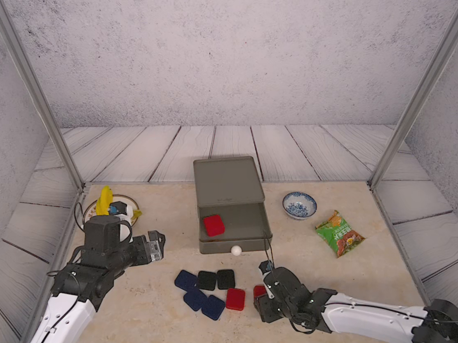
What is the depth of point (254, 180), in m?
0.961
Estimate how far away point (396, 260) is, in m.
1.021
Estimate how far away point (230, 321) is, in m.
0.882
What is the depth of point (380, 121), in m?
1.070
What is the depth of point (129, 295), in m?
0.941
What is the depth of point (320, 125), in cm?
108.8
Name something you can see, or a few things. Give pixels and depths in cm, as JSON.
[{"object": "green snack packet", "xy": [336, 231], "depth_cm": 101.2}, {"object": "blue white ceramic bowl", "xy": [300, 206], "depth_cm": 113.8}]
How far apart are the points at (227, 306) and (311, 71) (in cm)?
74.6
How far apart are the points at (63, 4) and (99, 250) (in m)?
0.671
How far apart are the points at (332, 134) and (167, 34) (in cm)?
64.9
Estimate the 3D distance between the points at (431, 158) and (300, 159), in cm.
41.1
